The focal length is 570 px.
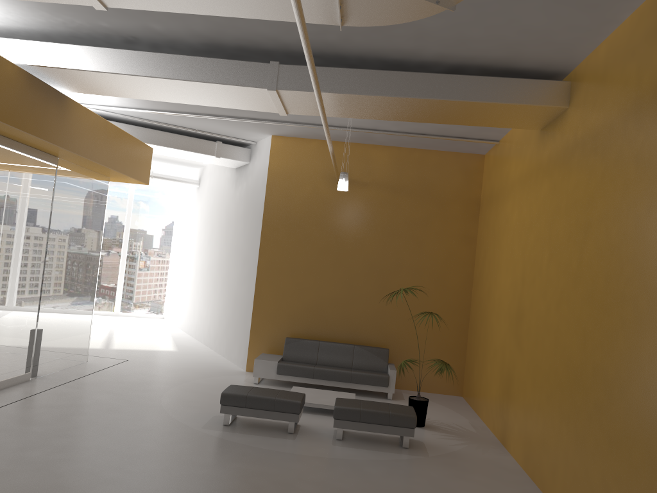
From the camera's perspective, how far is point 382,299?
417 inches

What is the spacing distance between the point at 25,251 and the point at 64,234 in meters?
1.00

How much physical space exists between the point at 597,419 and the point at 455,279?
587 centimetres

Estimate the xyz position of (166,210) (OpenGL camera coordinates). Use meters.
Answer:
(-5.10, 1.12, -17.91)

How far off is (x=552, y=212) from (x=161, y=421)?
17.2 ft

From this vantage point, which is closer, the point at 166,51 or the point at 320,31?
the point at 320,31

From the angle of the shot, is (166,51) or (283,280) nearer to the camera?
(166,51)

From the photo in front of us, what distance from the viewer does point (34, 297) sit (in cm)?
818

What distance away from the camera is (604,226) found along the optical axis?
5.01 meters

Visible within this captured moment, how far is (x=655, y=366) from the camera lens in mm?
3928

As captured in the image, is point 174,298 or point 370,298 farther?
point 174,298

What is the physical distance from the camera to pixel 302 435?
6.96 meters

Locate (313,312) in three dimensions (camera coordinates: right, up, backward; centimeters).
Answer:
(-28, -123, -1067)

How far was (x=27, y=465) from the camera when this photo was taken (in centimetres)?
514

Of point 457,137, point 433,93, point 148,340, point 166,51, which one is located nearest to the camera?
point 433,93

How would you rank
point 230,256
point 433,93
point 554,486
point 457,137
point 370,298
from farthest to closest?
point 230,256
point 370,298
point 457,137
point 433,93
point 554,486

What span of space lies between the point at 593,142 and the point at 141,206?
1470 cm

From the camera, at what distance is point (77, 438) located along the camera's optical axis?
19.8ft

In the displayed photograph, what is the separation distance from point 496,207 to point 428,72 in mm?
3281

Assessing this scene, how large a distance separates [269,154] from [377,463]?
6.42 m

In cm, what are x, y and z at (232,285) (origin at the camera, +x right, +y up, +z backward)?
(-202, -83, -1200)

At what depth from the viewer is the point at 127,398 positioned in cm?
782

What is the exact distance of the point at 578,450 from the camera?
507cm
